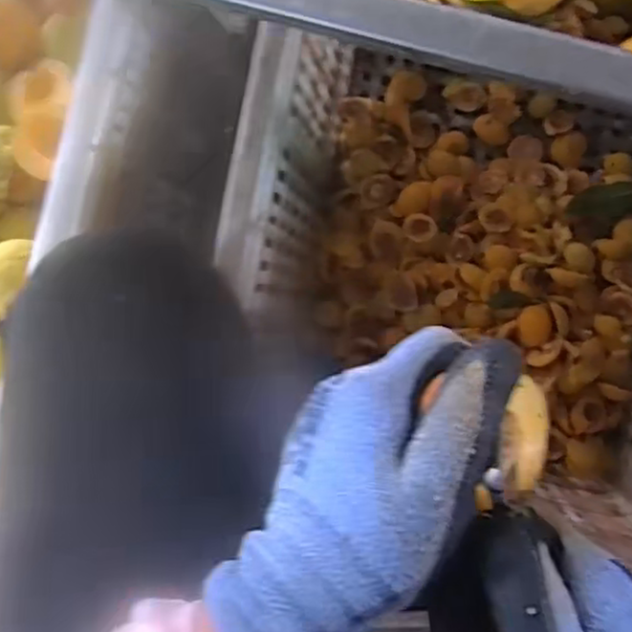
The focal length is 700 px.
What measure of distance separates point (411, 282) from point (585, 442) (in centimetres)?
22.2

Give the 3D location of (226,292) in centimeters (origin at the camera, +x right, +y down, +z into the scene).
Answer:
(-6.3, -1.8, 49.5)

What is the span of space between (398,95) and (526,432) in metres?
0.553

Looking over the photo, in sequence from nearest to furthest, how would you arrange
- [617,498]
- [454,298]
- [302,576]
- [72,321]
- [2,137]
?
[302,576], [72,321], [2,137], [617,498], [454,298]

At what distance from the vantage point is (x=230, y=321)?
19.59 inches

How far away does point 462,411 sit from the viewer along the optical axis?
236 mm

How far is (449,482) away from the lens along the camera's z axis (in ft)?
0.762

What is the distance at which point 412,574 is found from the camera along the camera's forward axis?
23.8cm

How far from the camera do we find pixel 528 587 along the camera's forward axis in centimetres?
23.6

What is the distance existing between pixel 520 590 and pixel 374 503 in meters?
0.055

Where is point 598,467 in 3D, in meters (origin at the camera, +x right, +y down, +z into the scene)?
(0.264, 0.140, 0.659)

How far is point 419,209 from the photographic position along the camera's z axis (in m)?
0.705

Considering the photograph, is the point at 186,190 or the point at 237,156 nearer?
the point at 237,156

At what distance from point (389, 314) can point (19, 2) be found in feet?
1.441

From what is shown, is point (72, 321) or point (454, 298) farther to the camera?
point (454, 298)

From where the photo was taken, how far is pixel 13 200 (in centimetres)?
58.6

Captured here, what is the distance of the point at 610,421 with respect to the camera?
0.652m

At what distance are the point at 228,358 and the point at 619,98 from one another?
12.11 inches

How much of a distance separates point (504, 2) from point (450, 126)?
0.459 m

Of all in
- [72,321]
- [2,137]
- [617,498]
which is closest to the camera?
[72,321]

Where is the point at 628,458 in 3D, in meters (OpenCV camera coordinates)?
(0.297, 0.134, 0.669)

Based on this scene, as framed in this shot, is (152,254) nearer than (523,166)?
Yes

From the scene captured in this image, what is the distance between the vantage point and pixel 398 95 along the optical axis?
0.745 meters
